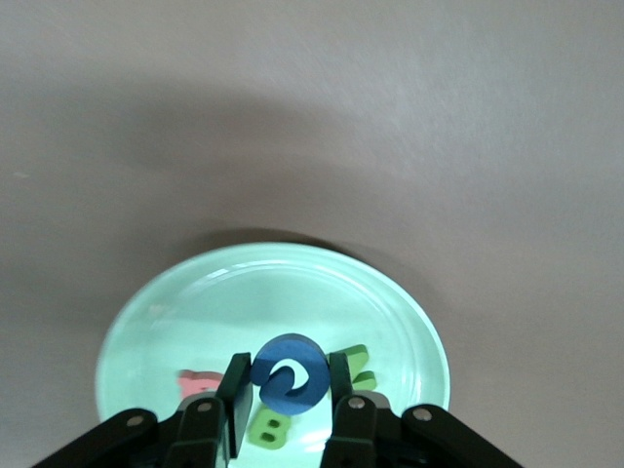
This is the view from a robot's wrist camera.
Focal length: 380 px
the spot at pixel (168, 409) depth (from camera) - 23.4 centimeters
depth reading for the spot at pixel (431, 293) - 22.3 centimeters
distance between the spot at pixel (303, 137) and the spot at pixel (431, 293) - 11.6 centimeters
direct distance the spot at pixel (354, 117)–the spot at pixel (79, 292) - 18.4 centimeters
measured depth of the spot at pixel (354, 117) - 19.2 centimeters
